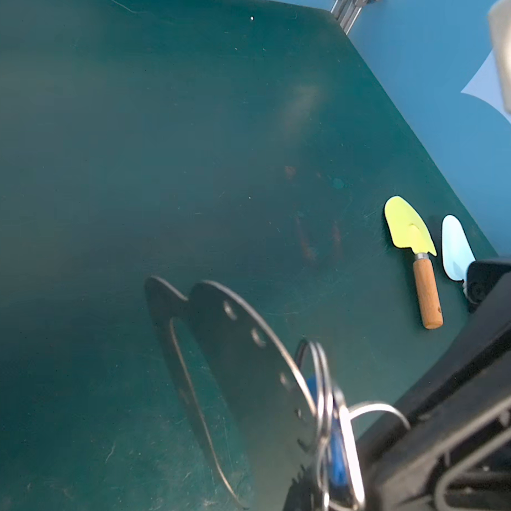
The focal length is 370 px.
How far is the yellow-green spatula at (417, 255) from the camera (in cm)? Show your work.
Real size ≈ 17.7 cm
Opposite edges: (396, 196), (442, 322)
Apparent size = √((442 - 396)² + (322 - 196)²) = 134 px
Depth = focal length · real size / apparent size = 370 · 17.7 / 134 = 48.9 cm
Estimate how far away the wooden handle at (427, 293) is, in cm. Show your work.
Real size ≈ 8.0 cm
Opposite edges: (420, 258), (434, 328)
Apparent size = √((434 - 420)² + (328 - 258)²) = 71 px
Depth = focal length · real size / apparent size = 370 · 8.0 / 71 = 41.7 cm
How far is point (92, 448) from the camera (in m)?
0.240
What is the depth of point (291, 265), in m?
0.378
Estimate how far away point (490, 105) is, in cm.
56.7
